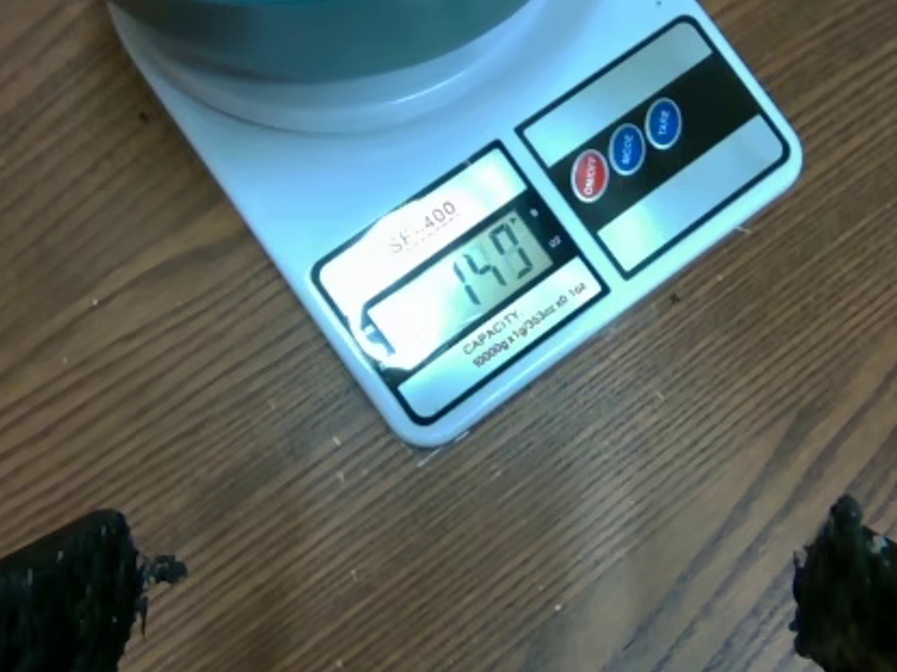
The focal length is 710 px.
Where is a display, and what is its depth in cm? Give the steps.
Location: (498, 260)
Edges: (386, 340), (533, 234)
Size in the image = sqrt((533 - 386)^2 + (340 - 234)^2) = 181 px
Actual size ≈ 5.2 cm
Depth = focal length * actual size / size in the image = 710 * 5.2 / 181 = 20.4 cm
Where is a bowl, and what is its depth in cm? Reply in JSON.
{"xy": [344, 31], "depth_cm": 14.4}
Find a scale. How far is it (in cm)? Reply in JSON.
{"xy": [478, 193], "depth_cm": 20.6}
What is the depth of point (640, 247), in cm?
20.8
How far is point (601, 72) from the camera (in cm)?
21.3
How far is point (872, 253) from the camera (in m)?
0.225
